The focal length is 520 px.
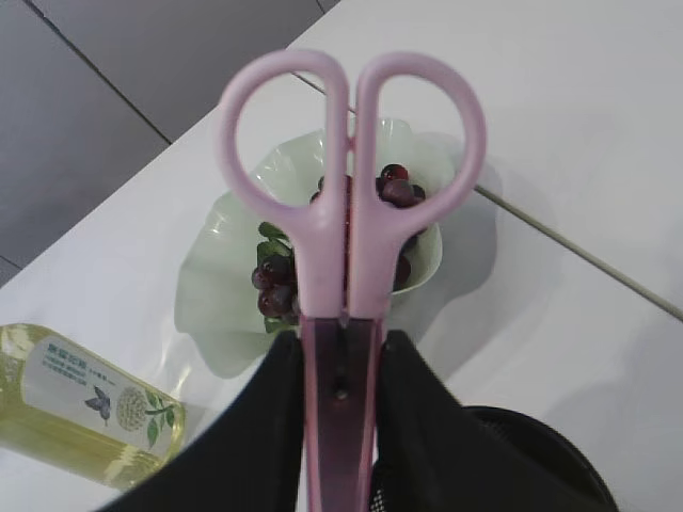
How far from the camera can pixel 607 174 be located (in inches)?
13.26

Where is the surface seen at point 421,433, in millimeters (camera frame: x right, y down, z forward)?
(11, 29, 78)

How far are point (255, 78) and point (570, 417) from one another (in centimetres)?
23.7

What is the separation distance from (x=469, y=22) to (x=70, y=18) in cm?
72.6

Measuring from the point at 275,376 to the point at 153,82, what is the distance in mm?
1052

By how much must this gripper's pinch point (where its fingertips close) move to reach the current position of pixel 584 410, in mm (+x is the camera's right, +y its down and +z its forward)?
(119, 60, 137)

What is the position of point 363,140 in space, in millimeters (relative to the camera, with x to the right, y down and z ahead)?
(4, -19, 102)

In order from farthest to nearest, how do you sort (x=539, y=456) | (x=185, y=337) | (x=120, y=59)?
(x=120, y=59) → (x=185, y=337) → (x=539, y=456)

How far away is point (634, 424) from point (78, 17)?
3.315ft

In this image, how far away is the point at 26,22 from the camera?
0.883 metres

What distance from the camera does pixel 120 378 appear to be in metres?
0.347

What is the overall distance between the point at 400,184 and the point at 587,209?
4.72 inches

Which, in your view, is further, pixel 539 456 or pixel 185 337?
pixel 185 337

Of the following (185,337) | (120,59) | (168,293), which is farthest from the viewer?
(120,59)

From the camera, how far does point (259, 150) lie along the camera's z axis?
22.99 inches

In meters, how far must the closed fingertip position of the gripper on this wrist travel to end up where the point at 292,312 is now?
0.212

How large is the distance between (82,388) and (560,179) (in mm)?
331

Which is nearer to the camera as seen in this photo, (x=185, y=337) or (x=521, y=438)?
(x=521, y=438)

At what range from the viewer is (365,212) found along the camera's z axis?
0.105 metres

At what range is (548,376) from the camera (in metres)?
0.277

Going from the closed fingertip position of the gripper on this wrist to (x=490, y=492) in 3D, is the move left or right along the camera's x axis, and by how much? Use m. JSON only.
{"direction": "right", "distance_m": 0.018}

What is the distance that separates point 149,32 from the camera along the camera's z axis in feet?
3.219

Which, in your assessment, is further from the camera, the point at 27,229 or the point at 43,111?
the point at 27,229

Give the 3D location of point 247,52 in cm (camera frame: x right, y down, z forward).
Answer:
(-19.9, -37.8, 108.6)

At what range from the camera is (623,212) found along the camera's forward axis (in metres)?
0.314

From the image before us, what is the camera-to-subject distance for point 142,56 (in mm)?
995

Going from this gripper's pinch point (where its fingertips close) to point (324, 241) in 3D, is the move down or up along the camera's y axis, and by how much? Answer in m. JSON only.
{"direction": "up", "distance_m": 0.024}
